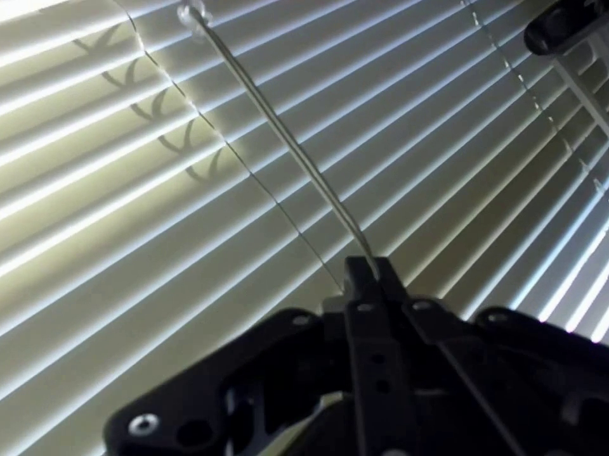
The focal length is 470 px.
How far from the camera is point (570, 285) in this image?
34.8cm

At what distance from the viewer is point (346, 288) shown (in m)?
0.156

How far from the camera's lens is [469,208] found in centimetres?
32.4

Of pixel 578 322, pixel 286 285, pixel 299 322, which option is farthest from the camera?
pixel 578 322

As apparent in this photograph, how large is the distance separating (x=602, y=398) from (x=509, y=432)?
0.130 ft

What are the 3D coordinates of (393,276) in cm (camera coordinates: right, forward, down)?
(2.9, 15.1, 1.6)

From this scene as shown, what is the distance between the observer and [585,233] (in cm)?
37.2

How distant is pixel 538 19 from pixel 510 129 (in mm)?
80

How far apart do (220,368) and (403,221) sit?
215 mm

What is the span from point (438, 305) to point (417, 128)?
22.2cm

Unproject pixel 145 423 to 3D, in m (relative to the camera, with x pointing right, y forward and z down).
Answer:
(-0.029, 0.084, 0.036)

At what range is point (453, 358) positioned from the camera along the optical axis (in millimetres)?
99

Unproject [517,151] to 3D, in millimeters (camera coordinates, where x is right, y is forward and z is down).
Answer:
(163, 364, -59)

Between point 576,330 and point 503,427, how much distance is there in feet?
1.010

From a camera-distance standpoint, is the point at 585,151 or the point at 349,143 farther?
the point at 585,151

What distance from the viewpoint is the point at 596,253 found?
371 mm

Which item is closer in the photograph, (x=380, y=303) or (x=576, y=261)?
(x=380, y=303)

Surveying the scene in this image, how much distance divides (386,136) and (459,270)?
10.0cm

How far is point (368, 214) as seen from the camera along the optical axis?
0.946 ft

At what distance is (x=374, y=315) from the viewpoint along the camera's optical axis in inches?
4.92

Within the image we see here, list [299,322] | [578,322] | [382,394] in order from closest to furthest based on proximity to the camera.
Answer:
[382,394]
[299,322]
[578,322]

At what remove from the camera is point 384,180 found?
0.992ft
